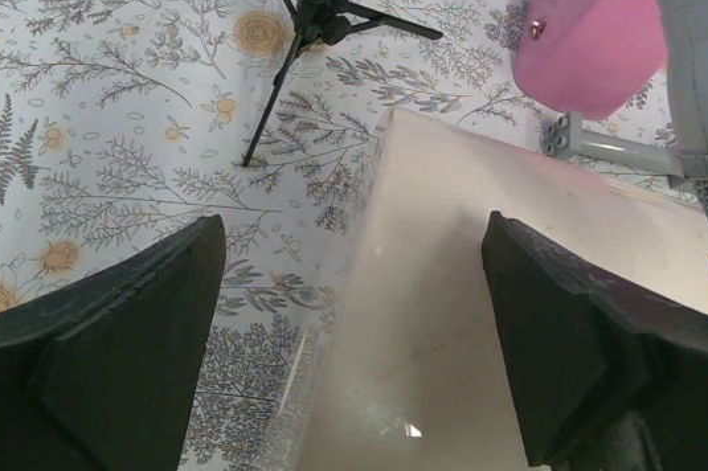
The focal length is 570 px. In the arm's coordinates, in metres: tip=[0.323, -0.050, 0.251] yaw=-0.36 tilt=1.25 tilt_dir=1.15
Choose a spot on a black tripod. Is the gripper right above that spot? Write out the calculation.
Black tripod: pixel (322, 24)
Spot straight below the gripper: (288, 319)
Error right in the image: about 0.010 m
Error up in the image: about 0.184 m
Image right, in the arm's axes = (cos(yaw), sin(yaw)) = (cos(-0.36), sin(-0.36)) = (0.936, -0.352)
Image up, in the arm's axes = (-sin(yaw), cos(yaw)) = (0.352, 0.936)
Move = error right * image right + error up * image up = 0.010 * (0.936, -0.352) + 0.184 * (0.352, 0.936) = (0.074, 0.169) m
Goal = tip + move = (0.323, -0.050) + (0.074, 0.169) = (0.397, 0.119) m
Length of the move = sqrt(0.074^2 + 0.169^2) = 0.184 m
Lined up (within 0.02 m)? 0.184 >= 0.02, so no
